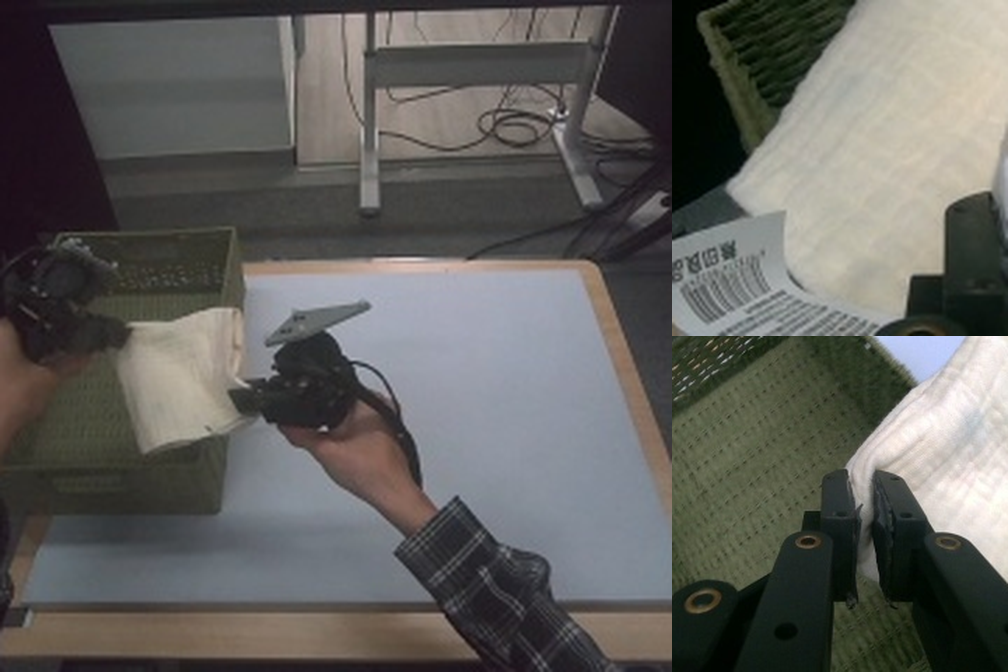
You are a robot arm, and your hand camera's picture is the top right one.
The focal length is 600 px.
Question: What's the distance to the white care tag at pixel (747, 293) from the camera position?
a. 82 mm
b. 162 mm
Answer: b

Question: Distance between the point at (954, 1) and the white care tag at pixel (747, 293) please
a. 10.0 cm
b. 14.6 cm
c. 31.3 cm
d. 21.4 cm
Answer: a

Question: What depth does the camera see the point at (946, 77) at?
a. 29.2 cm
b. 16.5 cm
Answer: b

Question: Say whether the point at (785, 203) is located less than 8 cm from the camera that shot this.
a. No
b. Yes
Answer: a

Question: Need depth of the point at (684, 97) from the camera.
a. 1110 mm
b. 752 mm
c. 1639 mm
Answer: a

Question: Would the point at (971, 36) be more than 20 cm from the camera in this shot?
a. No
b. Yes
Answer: a

